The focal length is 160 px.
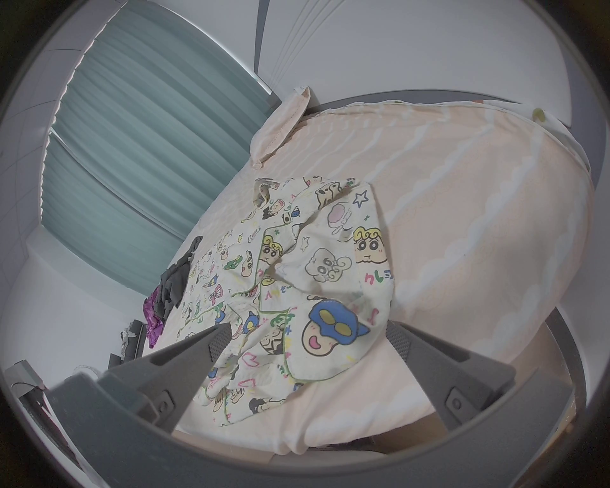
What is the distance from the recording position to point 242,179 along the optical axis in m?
0.79

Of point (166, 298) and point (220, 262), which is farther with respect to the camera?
point (166, 298)

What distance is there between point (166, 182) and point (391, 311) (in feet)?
6.44

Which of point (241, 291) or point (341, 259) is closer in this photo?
point (341, 259)

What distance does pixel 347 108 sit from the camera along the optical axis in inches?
14.89

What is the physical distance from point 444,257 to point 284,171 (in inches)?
17.34

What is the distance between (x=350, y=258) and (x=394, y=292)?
0.178 feet

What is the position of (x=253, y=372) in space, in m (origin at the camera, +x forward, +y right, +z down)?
(0.143, -0.054, 0.136)

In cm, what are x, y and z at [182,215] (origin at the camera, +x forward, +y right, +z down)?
(153.1, -133.0, -31.5)

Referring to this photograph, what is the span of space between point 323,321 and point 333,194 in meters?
0.16

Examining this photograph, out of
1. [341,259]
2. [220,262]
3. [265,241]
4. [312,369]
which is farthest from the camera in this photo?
[220,262]

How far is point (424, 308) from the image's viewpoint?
10.4cm

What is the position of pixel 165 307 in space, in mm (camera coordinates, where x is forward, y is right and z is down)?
(557, -609, 276)

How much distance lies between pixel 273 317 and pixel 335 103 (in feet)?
2.18

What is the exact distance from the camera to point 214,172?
1.41 m

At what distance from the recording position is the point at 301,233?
9.25 inches

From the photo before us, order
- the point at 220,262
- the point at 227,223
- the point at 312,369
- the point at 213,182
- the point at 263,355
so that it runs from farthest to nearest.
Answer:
the point at 213,182 → the point at 227,223 → the point at 220,262 → the point at 263,355 → the point at 312,369

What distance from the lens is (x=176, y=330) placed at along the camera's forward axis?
0.42 metres

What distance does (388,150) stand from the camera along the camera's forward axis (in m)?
0.22

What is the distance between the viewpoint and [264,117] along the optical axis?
1282 mm

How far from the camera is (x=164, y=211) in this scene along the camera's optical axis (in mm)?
1425

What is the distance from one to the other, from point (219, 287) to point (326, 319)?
0.909 ft

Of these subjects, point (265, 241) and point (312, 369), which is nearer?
point (312, 369)
